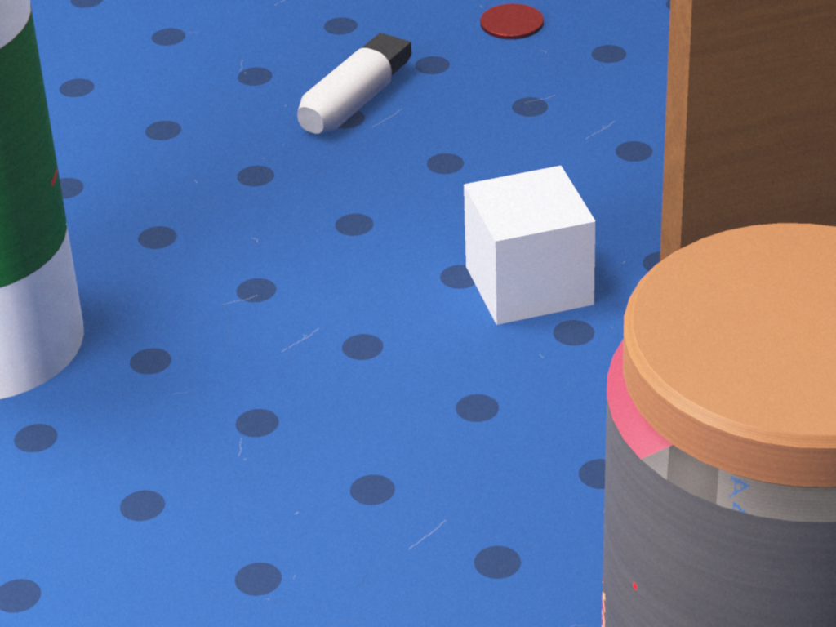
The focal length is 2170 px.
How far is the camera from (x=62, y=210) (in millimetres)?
647

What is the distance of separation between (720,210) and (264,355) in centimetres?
14.6

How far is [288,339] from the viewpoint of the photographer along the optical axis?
672 millimetres

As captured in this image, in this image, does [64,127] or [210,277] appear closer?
[210,277]

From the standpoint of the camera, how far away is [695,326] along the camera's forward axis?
0.489 m

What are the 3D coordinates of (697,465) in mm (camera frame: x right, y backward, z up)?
(61, -475, -33)

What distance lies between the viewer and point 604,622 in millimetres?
541

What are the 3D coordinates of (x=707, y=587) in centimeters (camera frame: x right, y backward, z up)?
(6.5, -48.7, -6.2)

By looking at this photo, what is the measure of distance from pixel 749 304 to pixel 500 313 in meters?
0.184

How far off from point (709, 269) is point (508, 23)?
1.073ft

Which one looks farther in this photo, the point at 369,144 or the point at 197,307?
the point at 369,144

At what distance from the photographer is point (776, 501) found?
467 millimetres

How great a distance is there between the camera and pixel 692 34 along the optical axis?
595 mm

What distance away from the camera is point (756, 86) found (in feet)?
2.012

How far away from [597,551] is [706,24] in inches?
5.80

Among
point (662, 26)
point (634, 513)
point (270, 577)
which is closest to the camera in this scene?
point (634, 513)

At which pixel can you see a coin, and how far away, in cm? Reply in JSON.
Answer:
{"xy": [512, 21], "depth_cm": 81.6}

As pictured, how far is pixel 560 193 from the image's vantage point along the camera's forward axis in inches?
26.48
